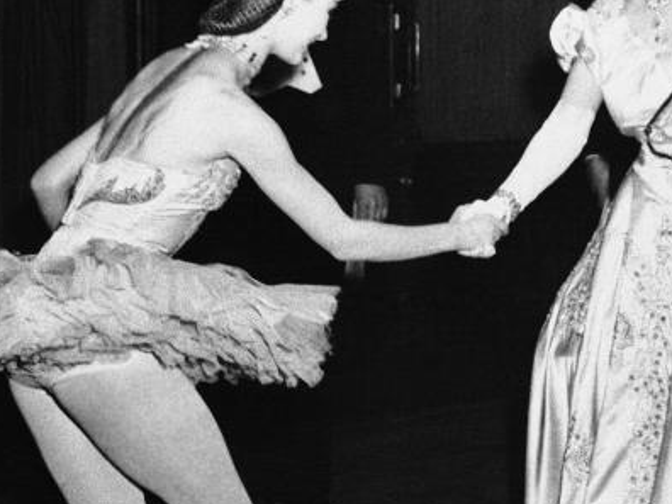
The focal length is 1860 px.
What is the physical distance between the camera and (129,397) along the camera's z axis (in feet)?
10.5

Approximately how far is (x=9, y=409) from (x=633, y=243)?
2467mm

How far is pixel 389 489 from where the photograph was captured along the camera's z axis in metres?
5.70

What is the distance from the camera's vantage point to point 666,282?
3.68m

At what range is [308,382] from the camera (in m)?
3.22

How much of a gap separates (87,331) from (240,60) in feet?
1.93

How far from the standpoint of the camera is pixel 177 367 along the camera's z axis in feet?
10.7

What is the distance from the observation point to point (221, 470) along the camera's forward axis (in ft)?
10.9

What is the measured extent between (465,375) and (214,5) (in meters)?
3.70

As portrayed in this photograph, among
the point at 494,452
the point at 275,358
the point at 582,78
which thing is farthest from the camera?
the point at 494,452

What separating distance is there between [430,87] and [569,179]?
2.01 ft

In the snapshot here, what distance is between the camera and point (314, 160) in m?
5.07

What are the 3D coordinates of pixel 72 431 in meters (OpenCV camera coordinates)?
(-0.46, 0.31, 3.29)

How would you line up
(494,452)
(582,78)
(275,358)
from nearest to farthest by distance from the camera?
(275,358) → (582,78) → (494,452)

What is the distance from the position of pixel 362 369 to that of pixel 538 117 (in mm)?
1147

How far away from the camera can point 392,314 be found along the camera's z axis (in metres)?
6.69

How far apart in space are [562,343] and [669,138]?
52 cm

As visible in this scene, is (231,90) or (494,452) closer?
(231,90)

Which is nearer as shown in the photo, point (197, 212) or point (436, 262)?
point (197, 212)

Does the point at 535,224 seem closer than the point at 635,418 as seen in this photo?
No

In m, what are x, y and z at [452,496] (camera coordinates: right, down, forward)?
(0.35, 0.74, 5.60)

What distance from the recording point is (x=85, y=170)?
3353mm

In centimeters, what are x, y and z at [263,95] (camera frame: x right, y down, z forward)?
(-19, -42, 501)
